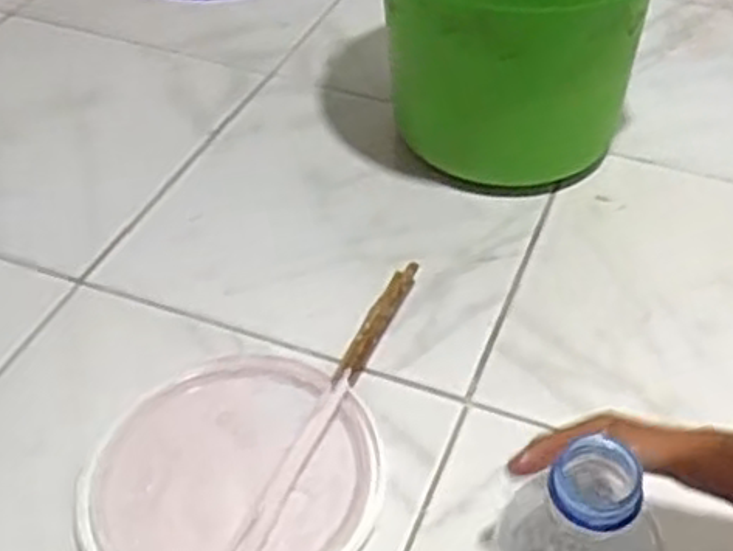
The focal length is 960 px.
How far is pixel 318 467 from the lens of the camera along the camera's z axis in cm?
60.4

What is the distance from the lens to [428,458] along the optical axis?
0.615m

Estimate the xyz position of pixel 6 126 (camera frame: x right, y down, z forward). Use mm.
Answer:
(-314, -133, 861)

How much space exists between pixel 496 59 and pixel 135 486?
14.72 inches

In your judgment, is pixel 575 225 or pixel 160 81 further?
pixel 160 81

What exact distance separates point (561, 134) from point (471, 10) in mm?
156

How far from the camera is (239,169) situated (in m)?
0.809

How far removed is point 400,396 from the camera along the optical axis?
25.56 inches

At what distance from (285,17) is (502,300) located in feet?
1.503

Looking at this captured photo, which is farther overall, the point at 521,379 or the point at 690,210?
the point at 690,210

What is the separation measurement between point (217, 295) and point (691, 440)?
1.216 feet

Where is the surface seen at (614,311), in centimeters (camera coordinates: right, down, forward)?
(18.3, 2.5, 69.7)

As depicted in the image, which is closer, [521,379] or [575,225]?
[521,379]

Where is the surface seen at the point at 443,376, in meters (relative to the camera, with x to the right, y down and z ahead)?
(0.054, 0.067, 0.662)

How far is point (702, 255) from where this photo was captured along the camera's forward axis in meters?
0.733

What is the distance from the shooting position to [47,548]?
1.894 ft

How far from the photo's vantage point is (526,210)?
2.556 ft

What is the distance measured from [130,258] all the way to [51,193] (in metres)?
0.126

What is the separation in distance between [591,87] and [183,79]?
40.9 centimetres

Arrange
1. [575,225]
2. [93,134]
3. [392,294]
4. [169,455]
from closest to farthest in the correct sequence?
1. [169,455]
2. [392,294]
3. [575,225]
4. [93,134]

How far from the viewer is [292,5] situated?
3.344 ft

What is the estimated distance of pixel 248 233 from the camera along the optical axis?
755mm

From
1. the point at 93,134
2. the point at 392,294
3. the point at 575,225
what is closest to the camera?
the point at 392,294
